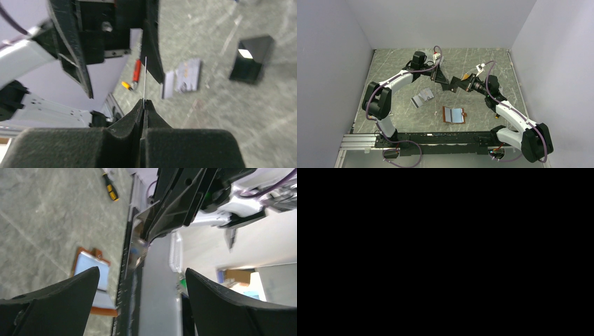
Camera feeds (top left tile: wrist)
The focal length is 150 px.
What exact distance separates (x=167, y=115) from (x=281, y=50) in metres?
0.290

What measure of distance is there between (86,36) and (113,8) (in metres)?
0.055

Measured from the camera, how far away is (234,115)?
28.8 centimetres

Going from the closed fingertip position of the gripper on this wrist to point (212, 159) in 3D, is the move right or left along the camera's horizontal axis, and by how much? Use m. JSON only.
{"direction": "right", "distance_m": 0.018}

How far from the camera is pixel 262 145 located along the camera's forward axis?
24.0 cm

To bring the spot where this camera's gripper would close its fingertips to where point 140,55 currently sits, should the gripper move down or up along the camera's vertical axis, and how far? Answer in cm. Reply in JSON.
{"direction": "up", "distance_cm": 6.3}

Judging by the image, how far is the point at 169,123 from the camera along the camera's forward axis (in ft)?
1.370

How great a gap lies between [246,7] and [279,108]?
0.757ft

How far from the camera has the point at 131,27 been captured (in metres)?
0.226

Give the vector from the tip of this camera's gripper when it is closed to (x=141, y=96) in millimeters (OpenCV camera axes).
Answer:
(-29, 29, 422)

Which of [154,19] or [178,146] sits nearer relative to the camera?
[178,146]

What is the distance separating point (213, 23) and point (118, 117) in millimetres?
502

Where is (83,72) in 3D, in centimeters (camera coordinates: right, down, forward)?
(-7.4, -1.2, 16.4)

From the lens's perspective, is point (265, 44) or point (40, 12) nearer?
point (265, 44)

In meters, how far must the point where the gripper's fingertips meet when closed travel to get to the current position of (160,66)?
0.072

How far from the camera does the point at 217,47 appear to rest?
36.6cm

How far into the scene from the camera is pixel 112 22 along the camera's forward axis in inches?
8.53

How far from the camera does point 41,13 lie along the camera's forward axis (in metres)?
0.587

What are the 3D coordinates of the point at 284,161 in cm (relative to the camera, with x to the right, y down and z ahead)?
(19.0, 11.2, 21.5)

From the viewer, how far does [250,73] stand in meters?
0.281

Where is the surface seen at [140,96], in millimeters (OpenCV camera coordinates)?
(-39, 51, 576)

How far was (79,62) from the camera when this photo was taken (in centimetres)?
16.4

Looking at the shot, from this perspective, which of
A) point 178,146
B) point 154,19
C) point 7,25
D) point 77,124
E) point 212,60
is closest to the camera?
point 178,146

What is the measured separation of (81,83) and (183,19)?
43.7 centimetres

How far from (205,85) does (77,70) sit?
0.280 metres

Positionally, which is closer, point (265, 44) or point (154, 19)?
point (154, 19)

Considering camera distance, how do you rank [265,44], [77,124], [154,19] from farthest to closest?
[77,124], [265,44], [154,19]
